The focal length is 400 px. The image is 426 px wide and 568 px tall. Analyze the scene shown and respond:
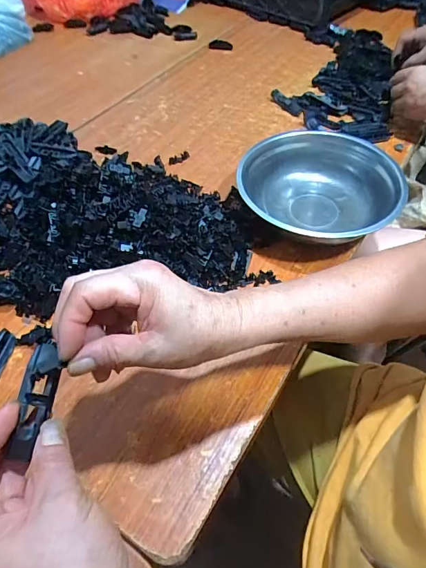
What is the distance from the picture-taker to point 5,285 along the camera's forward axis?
45.0 centimetres

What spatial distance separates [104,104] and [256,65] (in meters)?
0.326

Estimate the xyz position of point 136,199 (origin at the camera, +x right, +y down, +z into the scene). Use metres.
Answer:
(-0.088, -0.099, 0.462)

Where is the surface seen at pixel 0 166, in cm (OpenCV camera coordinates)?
(-28.9, -16.1, 54.4)

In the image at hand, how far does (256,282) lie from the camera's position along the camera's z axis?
18.39 inches

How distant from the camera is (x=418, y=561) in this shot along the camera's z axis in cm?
22.6

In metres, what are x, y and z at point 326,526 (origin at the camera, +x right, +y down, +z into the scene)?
(0.104, 0.220, 0.381)

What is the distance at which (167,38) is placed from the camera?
2.995 ft

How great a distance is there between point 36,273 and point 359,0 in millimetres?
1068

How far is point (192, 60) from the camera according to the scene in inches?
33.27

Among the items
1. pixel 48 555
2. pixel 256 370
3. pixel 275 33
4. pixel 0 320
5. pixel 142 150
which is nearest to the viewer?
pixel 48 555

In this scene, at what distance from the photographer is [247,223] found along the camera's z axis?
1.692 ft

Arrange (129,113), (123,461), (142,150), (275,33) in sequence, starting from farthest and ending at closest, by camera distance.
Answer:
(275,33), (129,113), (142,150), (123,461)

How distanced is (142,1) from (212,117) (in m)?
0.601

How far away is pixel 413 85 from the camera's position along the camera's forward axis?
57.4cm

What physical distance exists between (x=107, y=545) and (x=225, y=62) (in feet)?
2.871

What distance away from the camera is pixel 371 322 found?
0.322m

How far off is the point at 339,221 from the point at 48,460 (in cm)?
42.5

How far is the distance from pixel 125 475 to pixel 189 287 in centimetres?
18.1

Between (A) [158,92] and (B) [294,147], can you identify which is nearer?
(B) [294,147]

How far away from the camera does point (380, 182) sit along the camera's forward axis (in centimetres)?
50.4

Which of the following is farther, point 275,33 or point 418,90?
point 275,33

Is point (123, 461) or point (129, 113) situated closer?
point (123, 461)
